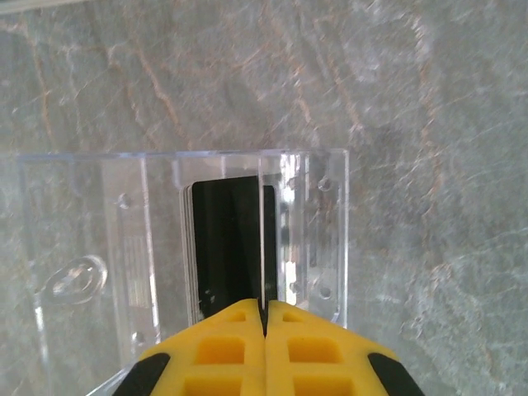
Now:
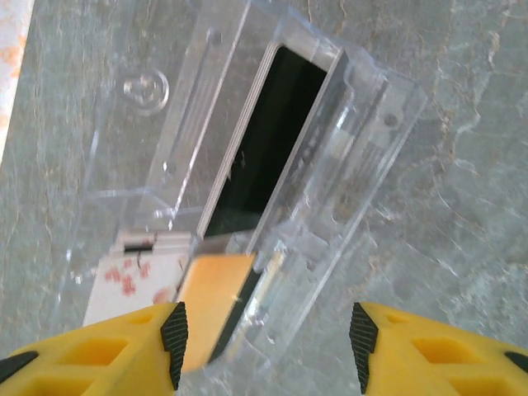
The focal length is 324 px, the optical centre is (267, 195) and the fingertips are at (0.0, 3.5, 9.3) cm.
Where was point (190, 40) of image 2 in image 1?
[105, 217]
